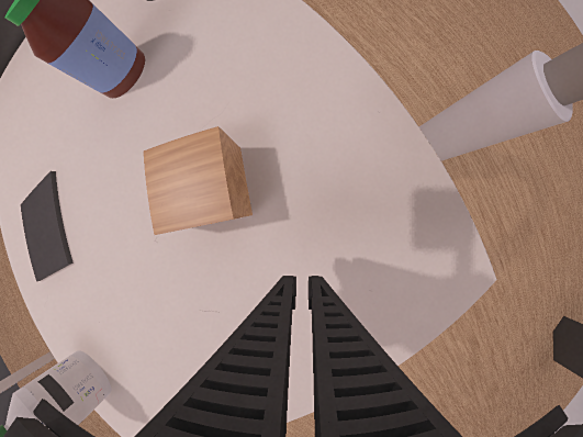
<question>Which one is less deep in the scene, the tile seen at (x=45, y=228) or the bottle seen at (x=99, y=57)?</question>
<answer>The bottle is nearer the lens.</answer>
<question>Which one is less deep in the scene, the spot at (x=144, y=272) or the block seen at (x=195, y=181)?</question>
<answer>The block seen at (x=195, y=181) is nearer the lens.</answer>
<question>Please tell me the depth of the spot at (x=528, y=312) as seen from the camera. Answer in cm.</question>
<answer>Somewhere near 81.0 centimeters.</answer>
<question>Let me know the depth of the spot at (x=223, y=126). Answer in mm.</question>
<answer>Approximately 150 millimeters.</answer>
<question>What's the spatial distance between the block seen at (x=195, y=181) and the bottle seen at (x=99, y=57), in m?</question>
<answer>0.131 meters or so.</answer>
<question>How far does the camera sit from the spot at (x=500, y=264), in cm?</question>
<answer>Approximately 80.7 centimeters.</answer>
